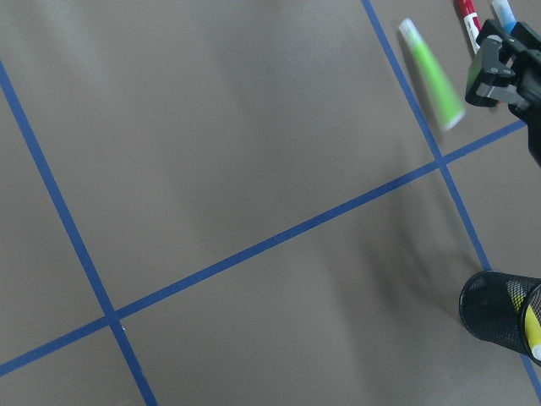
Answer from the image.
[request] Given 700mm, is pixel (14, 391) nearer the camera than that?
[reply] yes
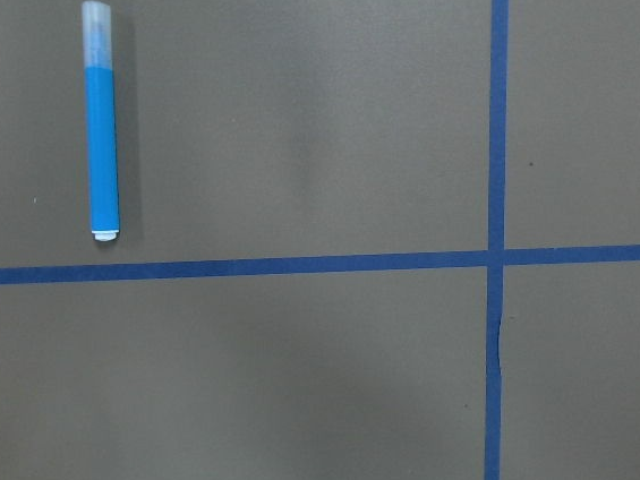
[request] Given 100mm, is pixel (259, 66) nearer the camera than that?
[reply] no
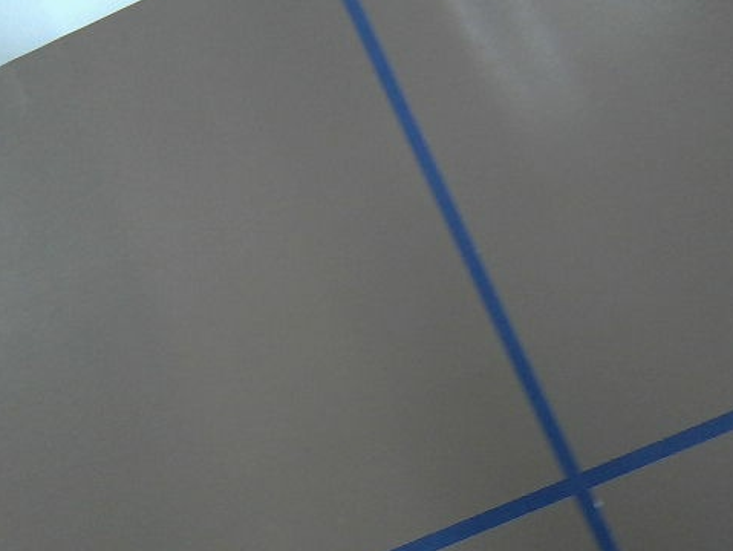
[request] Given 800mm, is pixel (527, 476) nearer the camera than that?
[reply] yes
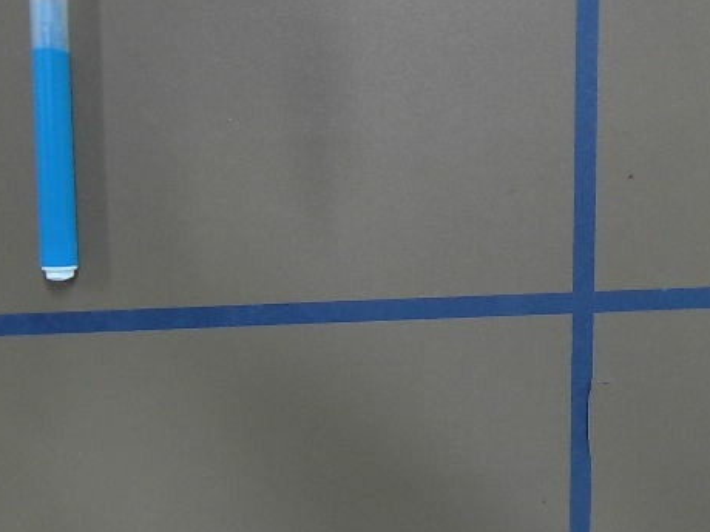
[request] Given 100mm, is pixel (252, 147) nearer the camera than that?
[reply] no
